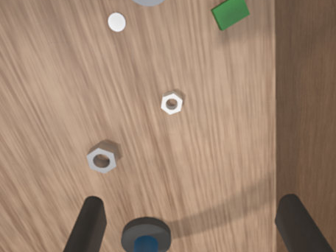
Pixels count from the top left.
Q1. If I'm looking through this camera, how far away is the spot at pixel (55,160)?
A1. 0.380 meters

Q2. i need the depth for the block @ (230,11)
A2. 0.278 meters

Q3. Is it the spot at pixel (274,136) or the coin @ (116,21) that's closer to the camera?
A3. the coin @ (116,21)

